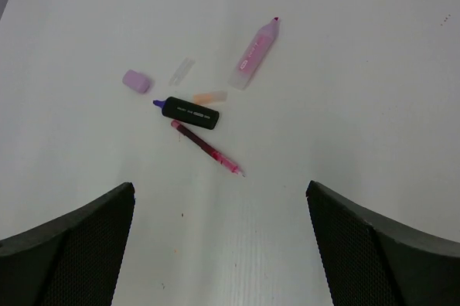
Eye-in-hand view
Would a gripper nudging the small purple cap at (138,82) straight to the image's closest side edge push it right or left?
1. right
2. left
2. left
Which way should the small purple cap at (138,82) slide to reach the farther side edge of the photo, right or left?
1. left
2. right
2. right
